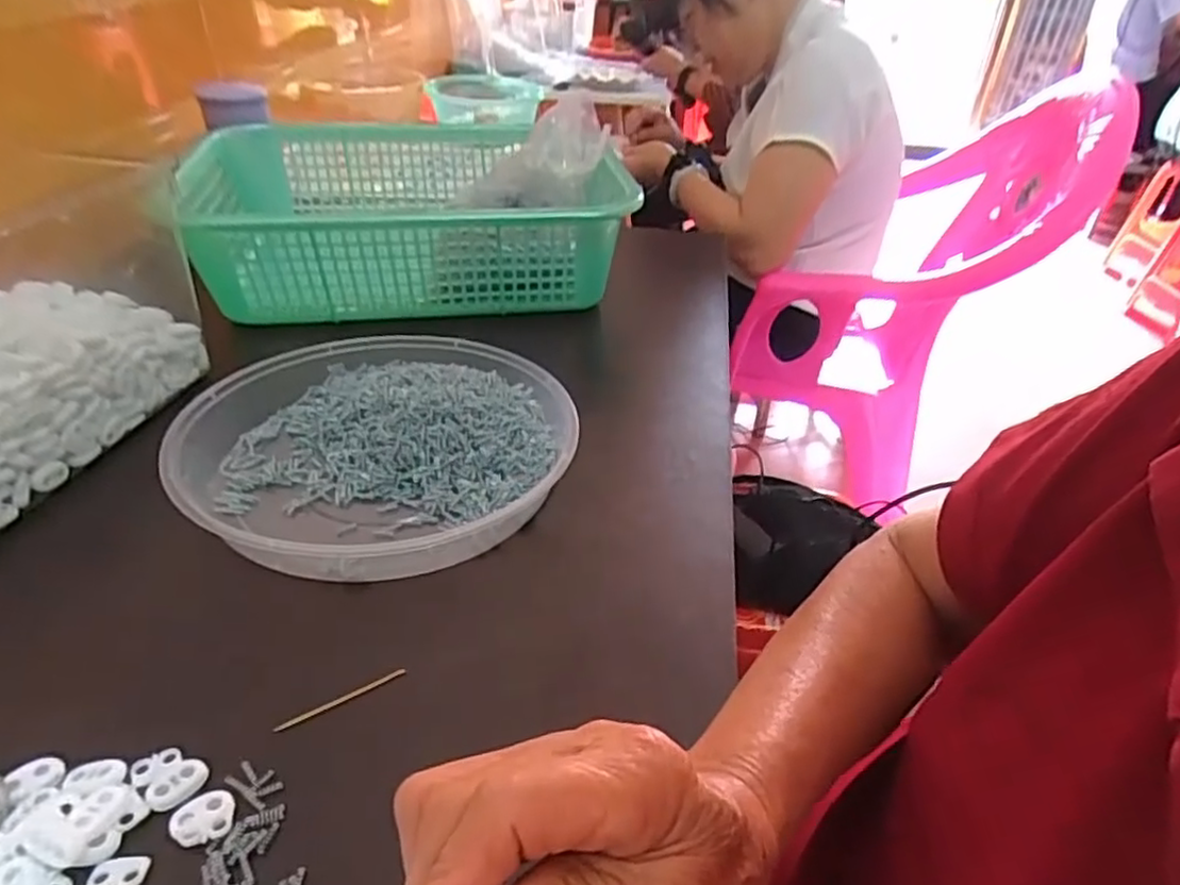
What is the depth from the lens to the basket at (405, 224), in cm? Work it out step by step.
Edges: (173, 203), (640, 203)
Actual size across the line of sight ~ 44.0 cm
Size in pixels = 640 - 173 = 467 px
Focal length ~ 720 px
Distance from the camera = focal length * actual size / size in pixels = 720 * 44.0 / 467 = 67.8 cm
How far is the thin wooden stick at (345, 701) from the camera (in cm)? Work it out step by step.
Edges: (274, 732), (406, 671)
Actual size across the line of sight ~ 6.7 cm
Size in pixels = sqrt((406 - 274)**2 + (732 - 671)**2) = 145 px
Distance from the camera = focal length * actual size / size in pixels = 720 * 6.7 / 145 = 33.3 cm
